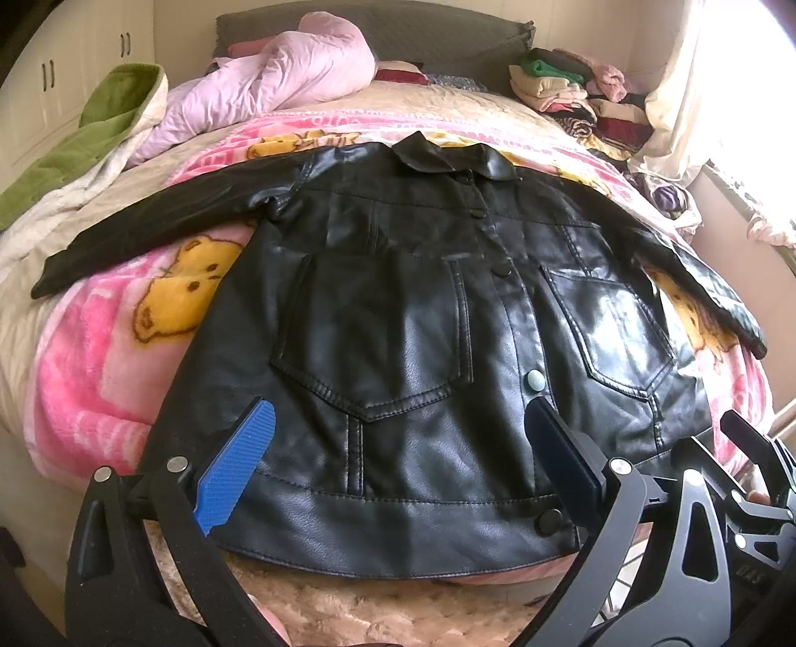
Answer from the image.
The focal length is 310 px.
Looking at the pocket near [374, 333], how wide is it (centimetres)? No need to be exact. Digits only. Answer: 13
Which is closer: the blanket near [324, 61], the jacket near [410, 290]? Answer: jacket
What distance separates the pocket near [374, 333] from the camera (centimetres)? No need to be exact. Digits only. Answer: 20
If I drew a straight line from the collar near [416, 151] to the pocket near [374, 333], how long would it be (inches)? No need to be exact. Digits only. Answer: 13
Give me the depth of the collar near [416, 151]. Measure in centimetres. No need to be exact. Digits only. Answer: 41
